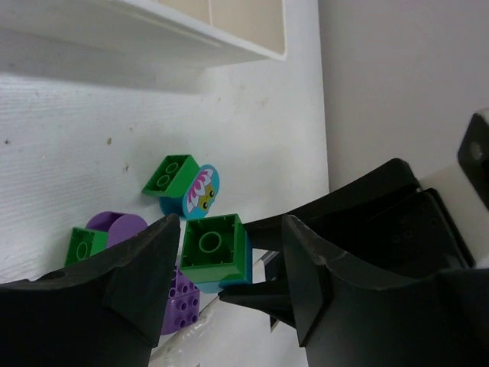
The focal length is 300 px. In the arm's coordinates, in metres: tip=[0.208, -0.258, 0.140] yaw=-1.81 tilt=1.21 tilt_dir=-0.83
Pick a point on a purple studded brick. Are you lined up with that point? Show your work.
Purple studded brick: pixel (183, 298)
Where the gripper would land if lowered vertically: (85, 210)
Error right in the image ≈ 0.079 m
Error up in the image ≈ -0.088 m
Image right, in the arm's axes = (cos(yaw), sin(yaw)) = (cos(-1.81), sin(-1.81)) = (-0.237, -0.972)
Image up, in the arm's axes = (-sin(yaw), cos(yaw)) = (0.972, -0.237)
Move = error right · image right + error up · image up = 0.079 · (-0.237, -0.972) + (-0.088) · (0.972, -0.237) = (-0.104, -0.056) m
Goal = tip + move = (0.208, -0.258) + (-0.104, -0.056) = (0.104, -0.314) m
Distance to move = √((-0.104)² + (-0.056)²) = 0.118 m
Lined up (within 0.02 m)? 0.118 ≥ 0.02, so no
